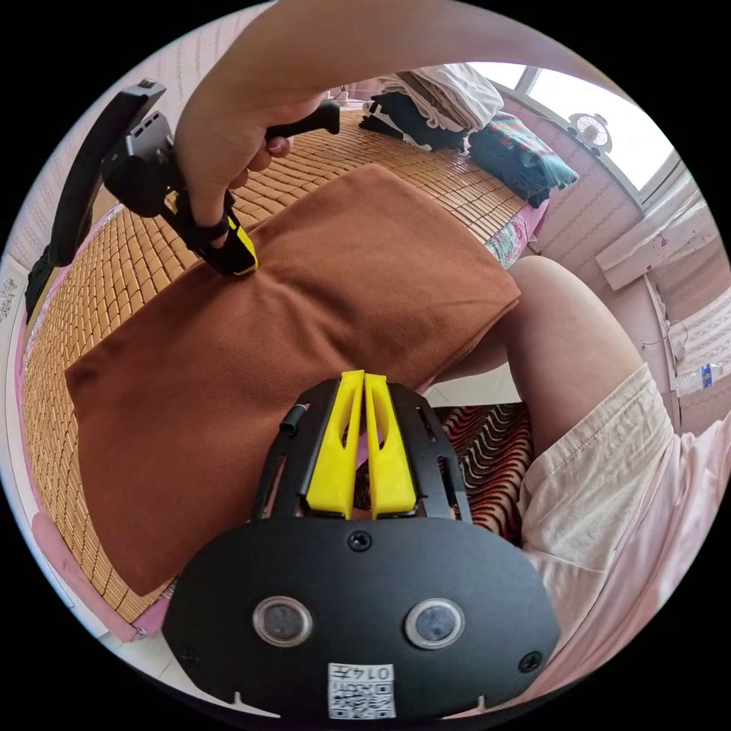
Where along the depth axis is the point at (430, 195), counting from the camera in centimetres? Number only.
30.9
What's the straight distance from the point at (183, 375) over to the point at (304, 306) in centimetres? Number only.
13.5
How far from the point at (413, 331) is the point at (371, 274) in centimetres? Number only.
7.2
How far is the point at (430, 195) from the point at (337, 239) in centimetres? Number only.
25.9
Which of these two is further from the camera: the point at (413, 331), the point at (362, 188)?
point at (362, 188)
